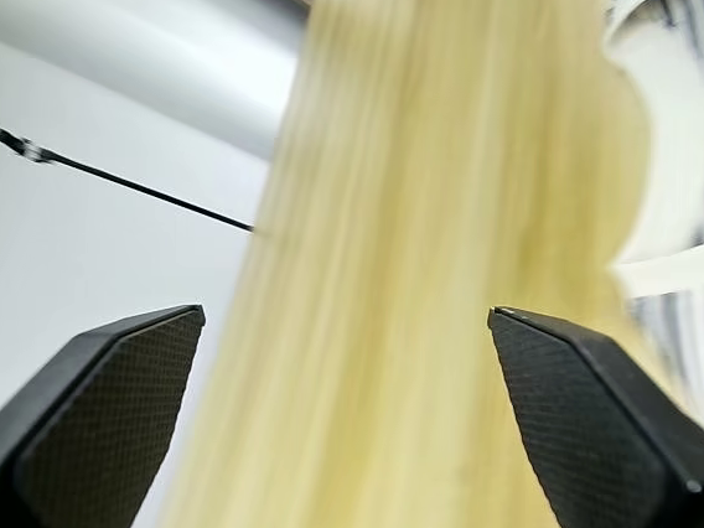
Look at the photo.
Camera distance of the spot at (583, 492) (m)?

Somewhere near 0.058 metres.

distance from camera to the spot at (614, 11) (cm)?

22.4 centimetres or so.

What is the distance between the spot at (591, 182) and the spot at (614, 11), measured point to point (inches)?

Estimated: 4.0 inches.

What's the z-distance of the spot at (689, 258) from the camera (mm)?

Roughly 158 millimetres from the viewpoint.

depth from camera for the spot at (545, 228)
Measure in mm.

Roughly 216 millimetres.

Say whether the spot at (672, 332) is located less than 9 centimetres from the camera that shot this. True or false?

False

